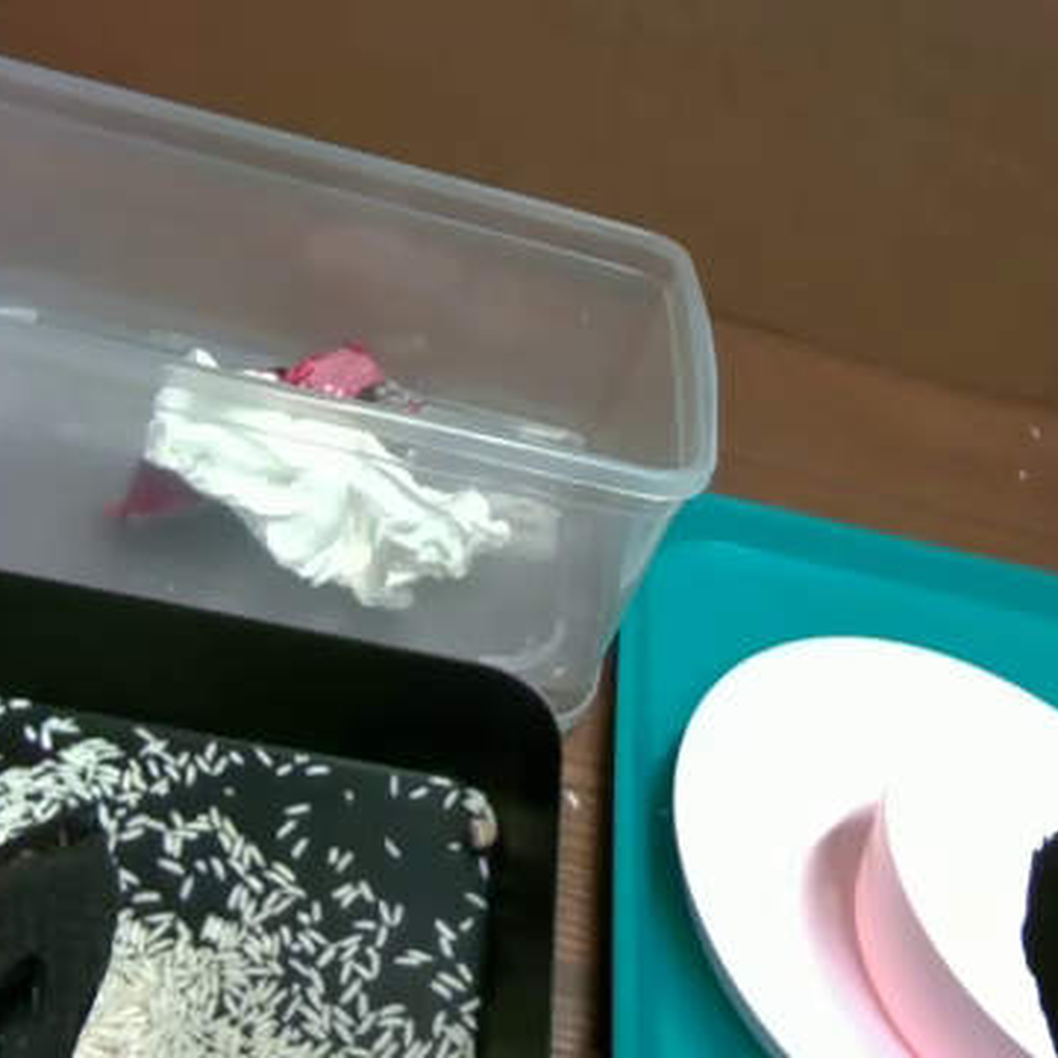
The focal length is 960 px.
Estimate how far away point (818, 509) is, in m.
0.464
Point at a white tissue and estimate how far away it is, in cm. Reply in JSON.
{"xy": [368, 530], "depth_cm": 27.1}
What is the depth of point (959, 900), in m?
0.235
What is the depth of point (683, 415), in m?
0.288
